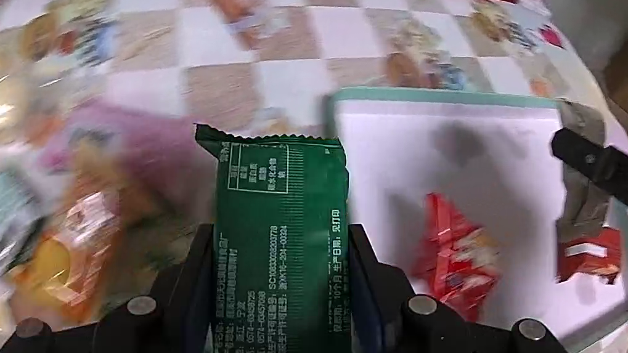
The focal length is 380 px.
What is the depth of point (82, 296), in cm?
17.2
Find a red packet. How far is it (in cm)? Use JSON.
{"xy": [458, 252], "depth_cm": 19.5}
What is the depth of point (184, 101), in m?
0.283
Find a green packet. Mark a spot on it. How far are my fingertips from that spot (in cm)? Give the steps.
Where the fingertips would meet: at (276, 237), depth ≈ 13.1 cm
Green packet: at (280, 230), depth ≈ 10.6 cm
Ahead = object depth - fingertip depth = 10.6 - 13.1 = -2.5 cm
Right of the fingertips ≈ 0.1 cm
Down from the fingertips ≈ -0.8 cm
Distance = √(ahead² + right² + down²) = √((-2.5)² + 0.1² + (-0.8)²) = 2.6 cm
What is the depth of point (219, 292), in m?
0.098
